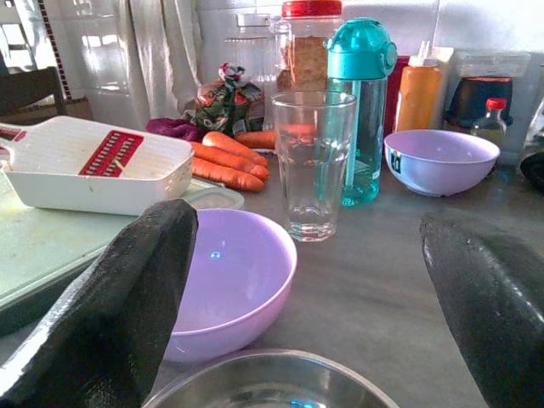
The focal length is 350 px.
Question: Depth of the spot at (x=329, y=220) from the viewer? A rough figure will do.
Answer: 36 centimeters

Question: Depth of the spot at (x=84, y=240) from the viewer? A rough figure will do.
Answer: 33 centimeters

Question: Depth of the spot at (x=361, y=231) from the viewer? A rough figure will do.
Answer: 37 centimeters

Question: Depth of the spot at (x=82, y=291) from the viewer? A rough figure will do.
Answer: 6 centimeters

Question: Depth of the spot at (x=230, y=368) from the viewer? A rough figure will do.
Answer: 19 centimeters

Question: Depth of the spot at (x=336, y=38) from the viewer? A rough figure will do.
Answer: 37 centimeters

